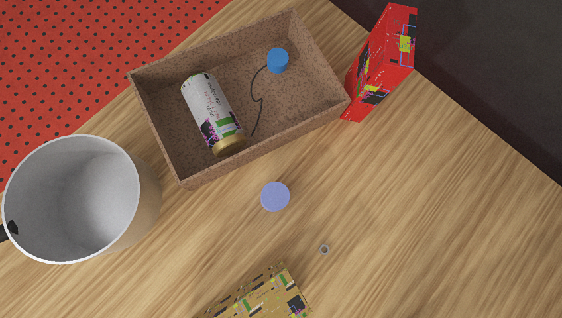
the surface at (65, 205) depth from viewpoint ... 435 millimetres
greater camera distance (the surface at (105, 201), the surface at (274, 36)) ... the surface at (274, 36)
closer to viewer the cylinder located at (274, 196) vs the surface at (239, 103) ... the cylinder located at (274, 196)
